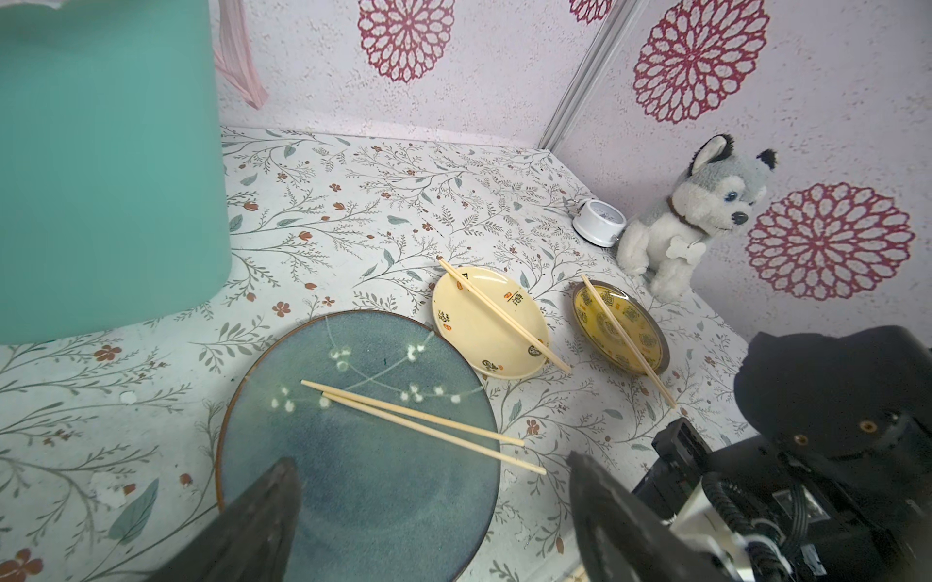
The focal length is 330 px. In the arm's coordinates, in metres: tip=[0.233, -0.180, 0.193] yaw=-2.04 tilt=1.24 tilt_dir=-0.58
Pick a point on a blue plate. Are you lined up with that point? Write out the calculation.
Blue plate: at (399, 493)
Going straight down, the gripper lands at: (361, 550)
Error right in the image ≈ 0.023 m
Error up in the image ≈ 0.033 m
Image right, in the arm's axes = (cos(yaw), sin(yaw)) = (cos(-2.04), sin(-2.04)) = (-0.452, -0.892)
Image up, in the arm's axes = (-sin(yaw), cos(yaw)) = (0.892, -0.452)
Move = error right × image right + error up × image up = 0.023 × (-0.452, -0.892) + 0.033 × (0.892, -0.452) = (0.019, -0.035) m
Target = tip + move = (0.233, -0.180) + (0.019, -0.035) = (0.252, -0.215) m
Distance to move = √(0.019² + (-0.035)²) = 0.040 m
Lined up (within 0.02 m)? 0.040 ≥ 0.02, so no
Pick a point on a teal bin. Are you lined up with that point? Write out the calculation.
Teal bin: at (114, 233)
Going straight down, the gripper lands at: (361, 550)
Error right in the image ≈ -0.189 m
Error up in the image ≈ 0.135 m
Image right, in the arm's axes = (cos(yaw), sin(yaw)) = (cos(-2.04), sin(-2.04)) = (-0.452, -0.892)
Image up, in the arm's axes = (-sin(yaw), cos(yaw)) = (0.892, -0.452)
Move = error right × image right + error up × image up = -0.189 × (-0.452, -0.892) + 0.135 × (0.892, -0.452) = (0.206, 0.108) m
Target = tip + move = (0.233, -0.180) + (0.206, 0.108) = (0.439, -0.072) m
Distance to move = √(0.206² + 0.108²) = 0.233 m
Lined up (within 0.02 m)? 0.233 ≥ 0.02, so no
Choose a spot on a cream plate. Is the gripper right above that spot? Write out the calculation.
Cream plate: at (490, 344)
Going straight down, the gripper lands at: (361, 550)
Error right in the image ≈ 0.115 m
Error up in the image ≈ 0.180 m
Image right, in the arm's axes = (cos(yaw), sin(yaw)) = (cos(-2.04), sin(-2.04)) = (-0.452, -0.892)
Image up, in the arm's axes = (-sin(yaw), cos(yaw)) = (0.892, -0.452)
Move = error right × image right + error up × image up = 0.115 × (-0.452, -0.892) + 0.180 × (0.892, -0.452) = (0.109, -0.184) m
Target = tip + move = (0.233, -0.180) + (0.109, -0.184) = (0.342, -0.364) m
Distance to move = √(0.109² + (-0.184)²) = 0.214 m
Lined up (within 0.02 m)? 0.214 ≥ 0.02, so no
